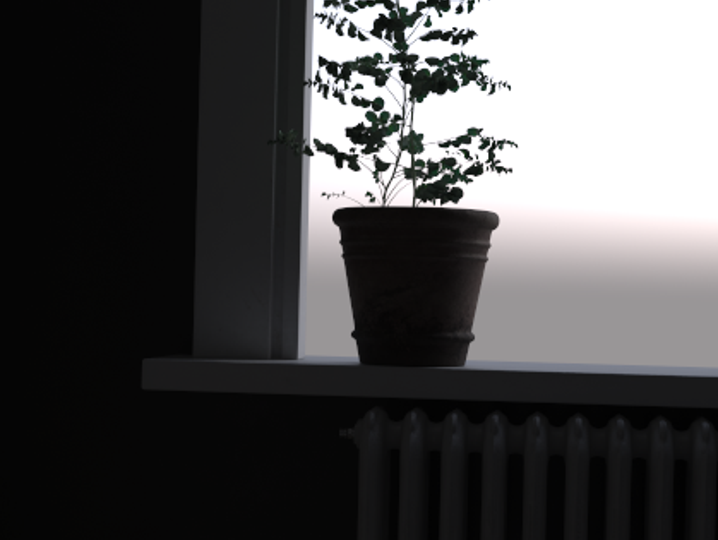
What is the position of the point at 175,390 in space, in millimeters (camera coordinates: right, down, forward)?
(-402, 264, 3341)

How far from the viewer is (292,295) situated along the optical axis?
3.50 metres

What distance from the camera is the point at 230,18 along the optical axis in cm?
350

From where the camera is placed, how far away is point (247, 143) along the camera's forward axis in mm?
3489

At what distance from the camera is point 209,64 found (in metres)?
3.50

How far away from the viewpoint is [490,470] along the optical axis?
3.15 meters

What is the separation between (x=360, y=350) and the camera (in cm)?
336

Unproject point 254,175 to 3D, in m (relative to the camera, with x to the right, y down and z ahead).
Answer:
(-0.24, -0.22, 3.49)

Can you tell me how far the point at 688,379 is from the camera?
3.19 m

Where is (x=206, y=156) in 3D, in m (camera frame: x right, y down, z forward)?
(-0.35, -0.26, 3.50)

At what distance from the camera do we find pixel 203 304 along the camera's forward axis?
138 inches

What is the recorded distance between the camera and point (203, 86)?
3.51 m
